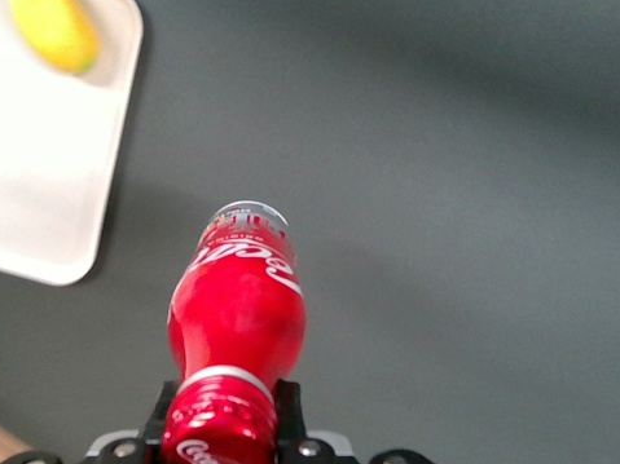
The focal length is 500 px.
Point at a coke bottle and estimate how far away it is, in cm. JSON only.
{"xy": [234, 316], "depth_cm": 15.5}
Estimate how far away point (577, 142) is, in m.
0.432
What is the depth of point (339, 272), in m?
0.464
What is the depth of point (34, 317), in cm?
48.4
